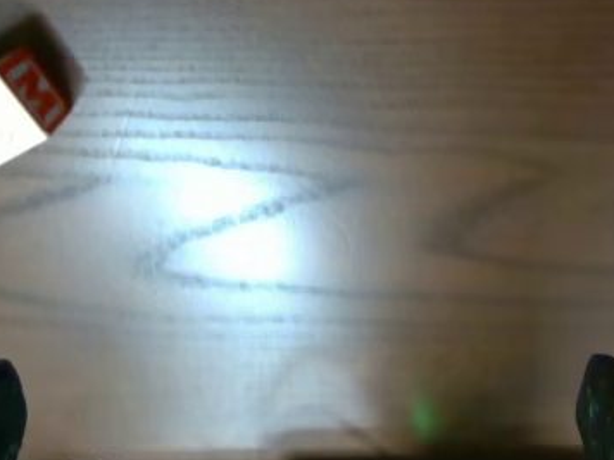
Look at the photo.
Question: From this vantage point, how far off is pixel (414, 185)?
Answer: The depth is 24.9 cm.

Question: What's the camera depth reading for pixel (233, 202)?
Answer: About 24.9 cm.

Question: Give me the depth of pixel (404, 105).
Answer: Roughly 22.9 cm.

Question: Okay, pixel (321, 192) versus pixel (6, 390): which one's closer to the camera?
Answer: It looks like pixel (6, 390) is nearer.

